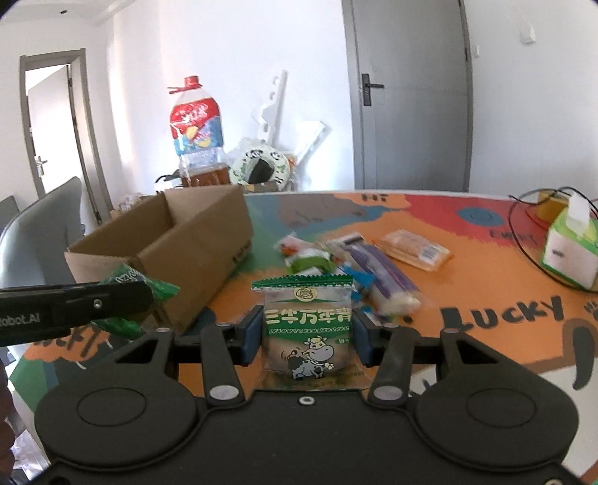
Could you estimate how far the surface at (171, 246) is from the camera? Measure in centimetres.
23.9 centimetres

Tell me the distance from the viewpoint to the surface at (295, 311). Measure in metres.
0.132 metres

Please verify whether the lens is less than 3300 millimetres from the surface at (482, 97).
yes

